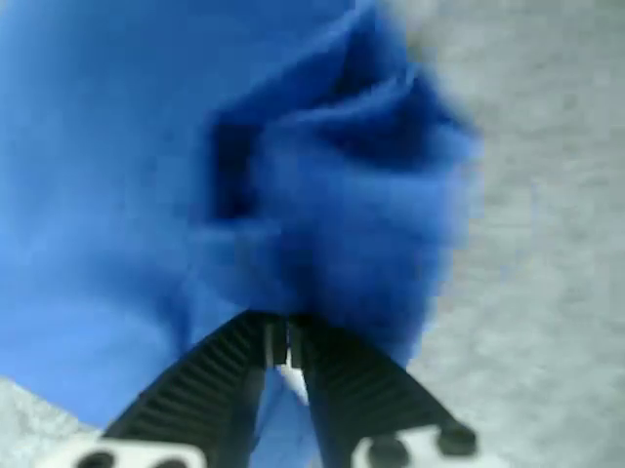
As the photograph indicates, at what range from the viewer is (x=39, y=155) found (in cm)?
13.3

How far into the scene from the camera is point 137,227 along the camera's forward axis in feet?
0.455

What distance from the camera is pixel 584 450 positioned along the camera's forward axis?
0.181 meters

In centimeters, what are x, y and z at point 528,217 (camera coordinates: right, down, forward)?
(7.5, -0.6, 15.3)

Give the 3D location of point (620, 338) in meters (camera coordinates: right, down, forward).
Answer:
(0.116, 0.039, 0.166)

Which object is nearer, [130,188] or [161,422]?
[161,422]

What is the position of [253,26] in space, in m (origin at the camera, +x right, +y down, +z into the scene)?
(-0.016, -0.057, 0.121)

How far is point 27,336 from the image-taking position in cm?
14.7

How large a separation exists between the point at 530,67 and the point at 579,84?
0.017m

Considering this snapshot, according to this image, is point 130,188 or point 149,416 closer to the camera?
point 149,416

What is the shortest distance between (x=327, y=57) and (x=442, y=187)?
0.048 metres

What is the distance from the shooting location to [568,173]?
0.148 m

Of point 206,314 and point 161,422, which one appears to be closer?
point 161,422

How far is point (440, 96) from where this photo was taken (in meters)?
0.142

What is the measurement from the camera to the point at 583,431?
0.178m

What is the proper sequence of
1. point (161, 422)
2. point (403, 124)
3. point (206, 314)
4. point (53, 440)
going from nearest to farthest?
point (161, 422)
point (403, 124)
point (206, 314)
point (53, 440)

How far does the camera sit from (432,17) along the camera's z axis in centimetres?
13.4

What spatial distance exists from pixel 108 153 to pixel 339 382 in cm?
9.6

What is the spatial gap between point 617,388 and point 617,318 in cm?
3.1

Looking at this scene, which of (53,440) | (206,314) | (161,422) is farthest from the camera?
(53,440)

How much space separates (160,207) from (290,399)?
7.5cm

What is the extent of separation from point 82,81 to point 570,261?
0.170 m

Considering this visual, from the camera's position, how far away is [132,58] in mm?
127
